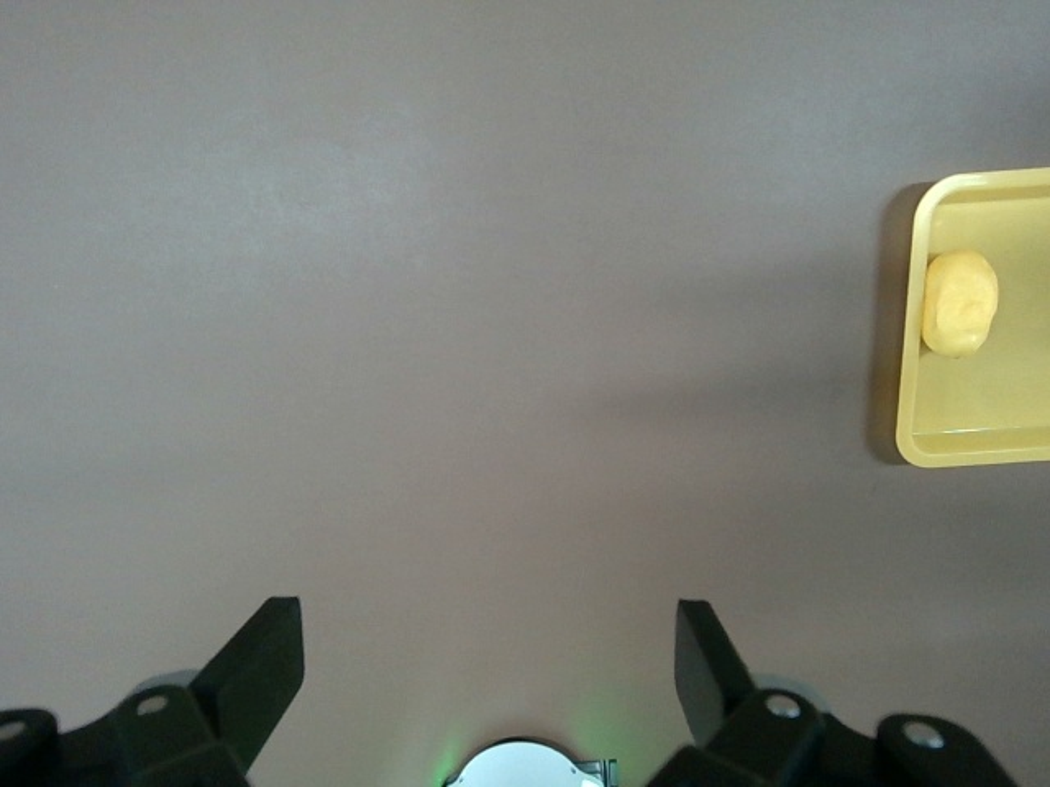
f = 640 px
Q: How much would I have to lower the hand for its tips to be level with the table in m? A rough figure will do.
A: 0.43 m
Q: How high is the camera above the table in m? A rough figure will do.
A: 0.57 m
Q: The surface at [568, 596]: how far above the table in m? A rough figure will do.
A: 0.00 m
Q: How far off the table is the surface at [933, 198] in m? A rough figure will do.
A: 0.02 m
